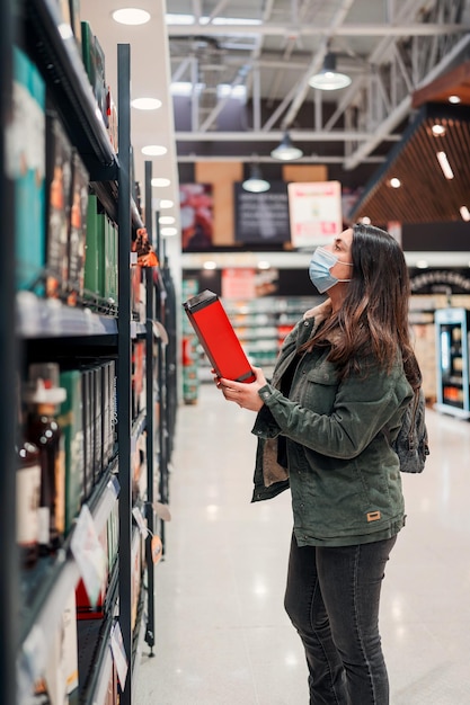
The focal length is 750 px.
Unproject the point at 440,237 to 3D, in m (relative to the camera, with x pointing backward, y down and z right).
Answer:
(-18.52, -2.85, 5.06)

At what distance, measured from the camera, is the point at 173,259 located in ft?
43.3

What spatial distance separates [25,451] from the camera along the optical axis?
1.13m

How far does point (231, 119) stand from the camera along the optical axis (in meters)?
16.7

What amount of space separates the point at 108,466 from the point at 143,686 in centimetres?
137

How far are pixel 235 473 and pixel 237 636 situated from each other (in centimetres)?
397

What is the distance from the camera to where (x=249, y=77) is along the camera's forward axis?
1518 centimetres

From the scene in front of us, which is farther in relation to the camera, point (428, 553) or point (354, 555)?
point (428, 553)

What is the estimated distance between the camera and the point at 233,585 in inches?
161

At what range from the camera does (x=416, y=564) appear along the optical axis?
441 centimetres

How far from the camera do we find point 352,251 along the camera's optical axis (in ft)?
6.81

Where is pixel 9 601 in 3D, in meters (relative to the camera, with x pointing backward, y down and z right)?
(-0.78, 0.26, -0.23)

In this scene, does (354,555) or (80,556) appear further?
(354,555)

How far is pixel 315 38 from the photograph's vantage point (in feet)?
41.8

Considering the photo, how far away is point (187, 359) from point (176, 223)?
16.0ft

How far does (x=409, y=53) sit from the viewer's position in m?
13.2

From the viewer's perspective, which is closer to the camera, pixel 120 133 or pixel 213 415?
pixel 120 133

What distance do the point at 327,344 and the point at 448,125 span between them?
6.91 metres

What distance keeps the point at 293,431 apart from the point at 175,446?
7.19 metres

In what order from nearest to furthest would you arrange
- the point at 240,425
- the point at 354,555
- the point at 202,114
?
the point at 354,555, the point at 240,425, the point at 202,114

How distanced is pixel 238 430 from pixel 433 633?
23.7 feet

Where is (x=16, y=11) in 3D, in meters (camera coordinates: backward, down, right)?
(-0.81, -0.37, -0.23)

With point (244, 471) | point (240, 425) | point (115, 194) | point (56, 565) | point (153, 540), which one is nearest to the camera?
point (56, 565)
